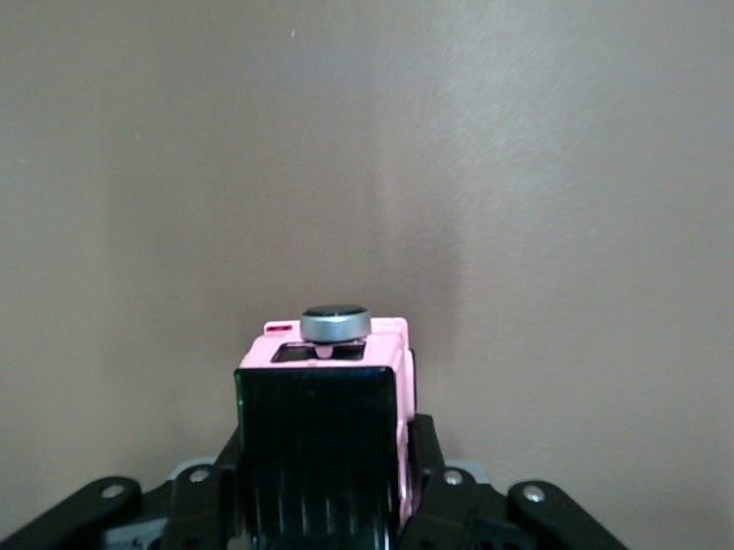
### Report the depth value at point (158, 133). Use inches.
I'd say 7.2 in.

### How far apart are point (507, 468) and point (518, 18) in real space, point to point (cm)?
It comes to 18.1 cm.

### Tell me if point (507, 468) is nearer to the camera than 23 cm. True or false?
true

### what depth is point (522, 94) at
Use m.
About 0.175 m.

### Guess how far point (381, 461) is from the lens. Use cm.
It's about 11.4 cm away.

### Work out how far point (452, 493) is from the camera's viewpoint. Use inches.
Its depth is about 4.3 in.

